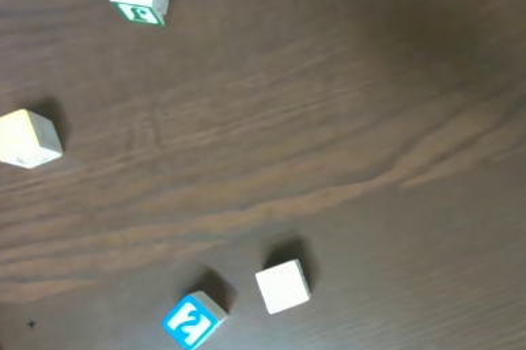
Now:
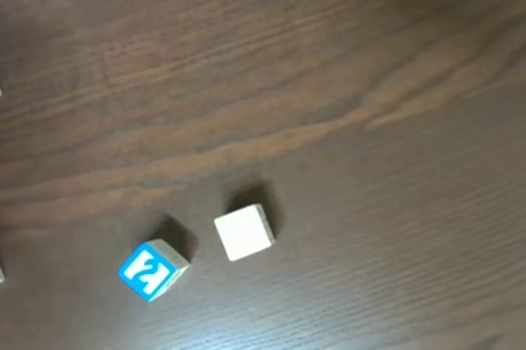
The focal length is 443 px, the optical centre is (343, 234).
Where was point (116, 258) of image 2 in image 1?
[159, 308]
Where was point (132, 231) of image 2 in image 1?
[175, 282]
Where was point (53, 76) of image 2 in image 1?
[111, 138]
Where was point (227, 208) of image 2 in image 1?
[266, 262]
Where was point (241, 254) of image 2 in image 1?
[280, 307]
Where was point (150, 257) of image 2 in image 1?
[193, 308]
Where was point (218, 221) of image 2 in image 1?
[259, 276]
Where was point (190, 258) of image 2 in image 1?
[229, 310]
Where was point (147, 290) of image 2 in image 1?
[188, 341]
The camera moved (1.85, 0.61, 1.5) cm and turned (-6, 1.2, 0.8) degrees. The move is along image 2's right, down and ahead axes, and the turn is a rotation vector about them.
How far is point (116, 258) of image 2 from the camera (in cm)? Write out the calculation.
Same point in image 1: (159, 308)
Lens distortion: small
Without the rotation = (159, 308) rotated by (6, -1.2, -0.8) degrees = (151, 264)
Parallax in x = 151 - 116 = 35 px
Pixels from centre = 151 - 343 = -192 px
Depth = (focal length * move right - pixels from centre * move ahead) / parallax = (443 * 1.85 - (-192) * 1.5) / 35 = (819.55 - (-288)) / 35 = 1107.55 / 35 = 31.6 cm
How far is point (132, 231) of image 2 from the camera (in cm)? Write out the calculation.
Same point in image 1: (175, 282)
Lens distortion: small
Without the rotation = (175, 282) rotated by (6, -1.2, -0.8) degrees = (166, 238)
Parallax in x = 166 - 132 = 34 px
Pixels from centre = 166 - 343 = -177 px
Depth = (focal length * move right - pixels from centre * move ahead) / parallax = (443 * 1.85 - (-177) * 1.5) / 34 = (819.55 - (-265.5)) / 34 = 1085.05 / 34 = 31.9 cm
